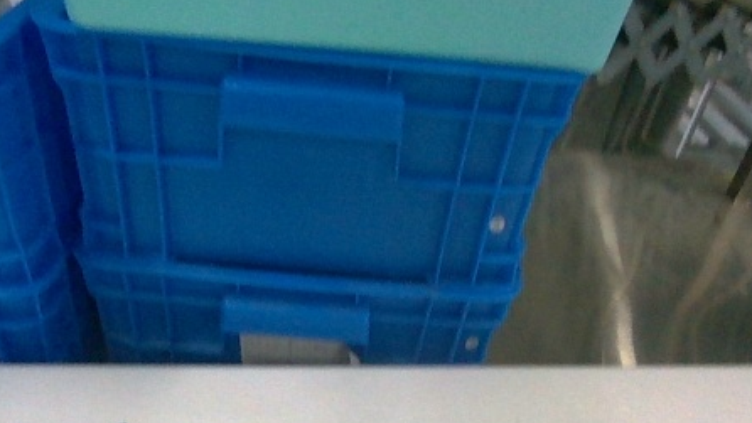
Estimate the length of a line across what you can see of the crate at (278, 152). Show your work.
Real size ~ 29.0 cm
Opposite edges: (69, 117), (531, 195)
Size in the image = sqrt((531 - 69)**2 + (195 - 117)**2) = 469 px
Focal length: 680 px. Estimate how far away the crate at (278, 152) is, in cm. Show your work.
Distance = focal length * real size / size in the image = 680 * 29.0 / 469 = 42.0 cm
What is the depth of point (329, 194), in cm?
43.6
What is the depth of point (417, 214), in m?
0.448
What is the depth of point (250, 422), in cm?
43.2
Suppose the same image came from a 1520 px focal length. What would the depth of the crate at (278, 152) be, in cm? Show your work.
Distance = focal length * real size / size in the image = 1520 * 29.0 / 469 = 94.0 cm
